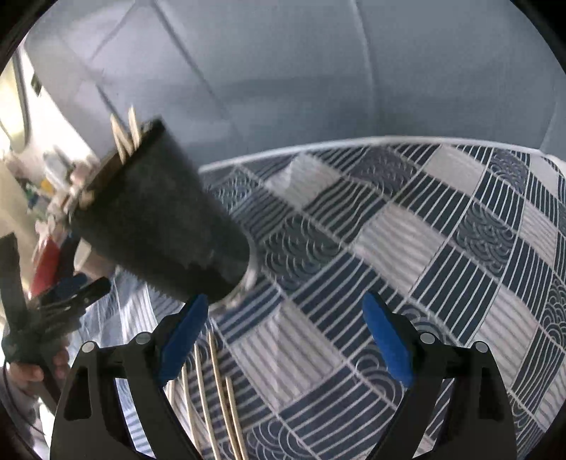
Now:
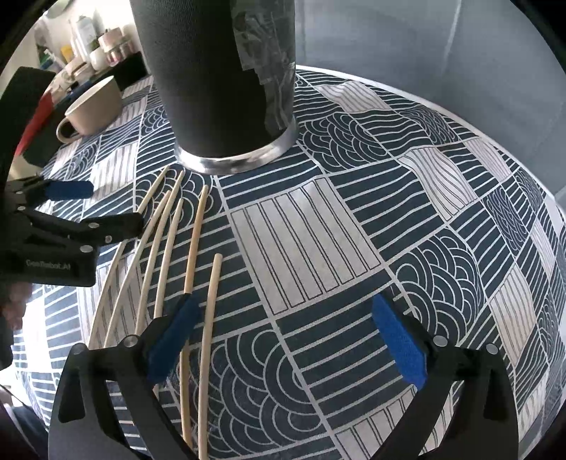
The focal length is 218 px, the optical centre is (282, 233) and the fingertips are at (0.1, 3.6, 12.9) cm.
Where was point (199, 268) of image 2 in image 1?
[223, 389]
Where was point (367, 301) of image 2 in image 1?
[335, 392]
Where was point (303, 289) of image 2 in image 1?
[289, 392]
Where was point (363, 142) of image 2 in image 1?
[317, 243]
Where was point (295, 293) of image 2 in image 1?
[285, 395]
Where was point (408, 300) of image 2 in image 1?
[368, 383]
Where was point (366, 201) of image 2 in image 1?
[326, 309]
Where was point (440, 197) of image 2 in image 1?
[398, 268]
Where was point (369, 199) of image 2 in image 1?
[328, 306]
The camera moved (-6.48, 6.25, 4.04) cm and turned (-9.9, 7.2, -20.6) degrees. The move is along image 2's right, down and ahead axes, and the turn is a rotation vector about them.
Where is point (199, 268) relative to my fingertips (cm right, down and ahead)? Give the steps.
Match in image 1: (223, 389)
Lens distortion: too large to triangulate
Estimated depth ≈ 12.4 cm
Right of the camera ≈ -5.0 cm
Down from the camera ≈ 2.1 cm
Offset = (right, down, depth) - fingertips = (-5.0, 2.1, 12.4) - (0.1, 3.6, 12.9) = (-5.1, -1.5, -0.5) cm
Between the fingers? no
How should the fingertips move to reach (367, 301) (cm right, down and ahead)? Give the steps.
Match in image 1: (335, 392)
Lens distortion: significant, but it mostly cancels in the depth
Without the rotation = (335, 392) rotated by (9.9, -7.2, 20.6) degrees = (257, 343)
Disparity in x = 257 - 367 = -110 px
Pixels from centre = 257 - 282 = -25 px
Depth = (focal length · move right - pixels from centre · move ahead) / disparity = (218 · (-6.48) - (-25) · 4.04) / (-110) = (-1412.64 - (-101)) / (-110) = -1311.64 / (-110) = 11.9 cm
Right of the camera ≈ 5.1 cm
Down from the camera ≈ 4.1 cm
Offset = (right, down, depth) - fingertips = (5.1, 4.1, 11.9) - (0.1, 3.6, 12.9) = (5.0, 0.5, -1.0) cm
Between the fingers? maybe
